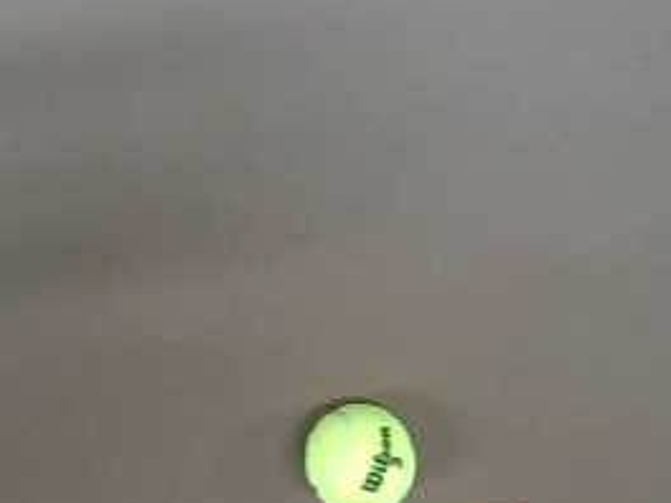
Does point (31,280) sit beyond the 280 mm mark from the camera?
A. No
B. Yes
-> B
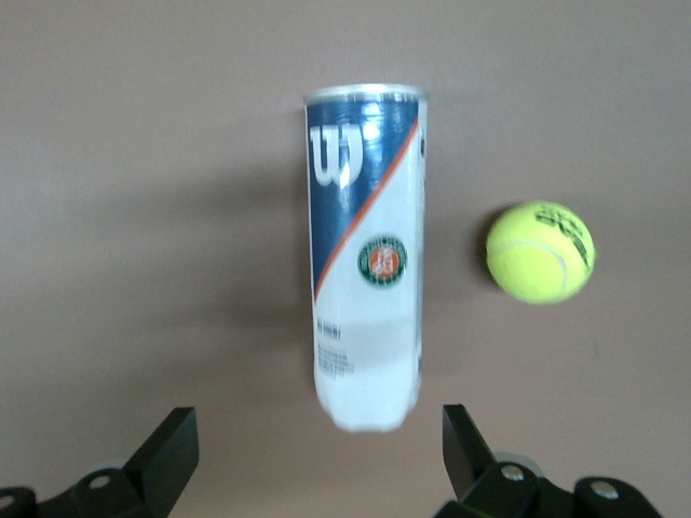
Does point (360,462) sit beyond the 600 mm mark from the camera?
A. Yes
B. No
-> B
